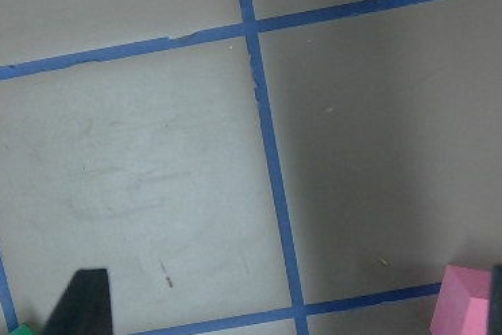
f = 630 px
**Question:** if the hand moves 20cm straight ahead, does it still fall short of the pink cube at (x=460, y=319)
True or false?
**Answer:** true

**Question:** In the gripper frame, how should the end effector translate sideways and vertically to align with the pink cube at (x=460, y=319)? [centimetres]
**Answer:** right by 13.4cm, down by 16.3cm

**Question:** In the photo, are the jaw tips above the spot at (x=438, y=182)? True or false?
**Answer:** false

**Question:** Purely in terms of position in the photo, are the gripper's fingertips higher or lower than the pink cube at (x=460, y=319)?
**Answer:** higher

